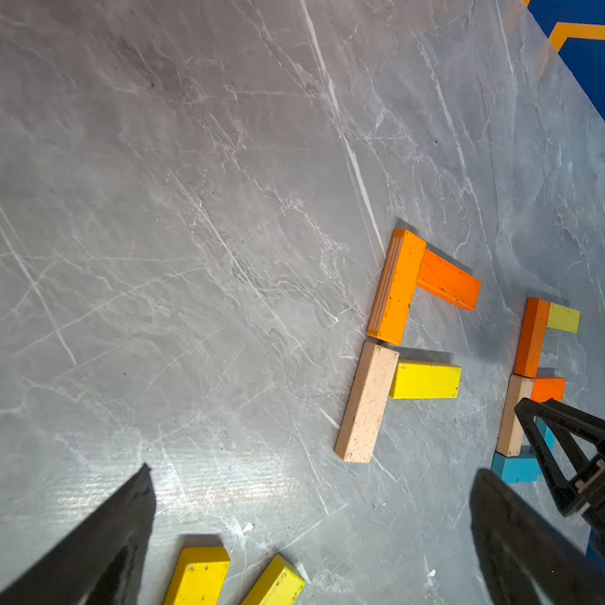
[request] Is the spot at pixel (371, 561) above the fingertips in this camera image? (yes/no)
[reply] no
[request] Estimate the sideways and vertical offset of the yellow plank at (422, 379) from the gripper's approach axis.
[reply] 3.8 in right, then 4.3 in down
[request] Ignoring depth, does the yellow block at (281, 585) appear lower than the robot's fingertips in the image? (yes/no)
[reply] yes
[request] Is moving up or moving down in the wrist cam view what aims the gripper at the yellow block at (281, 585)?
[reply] down
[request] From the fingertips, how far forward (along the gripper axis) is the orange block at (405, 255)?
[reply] 7.9 in
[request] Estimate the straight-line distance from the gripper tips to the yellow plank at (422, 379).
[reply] 9.0 in
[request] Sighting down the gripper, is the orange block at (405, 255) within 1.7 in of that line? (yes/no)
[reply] no
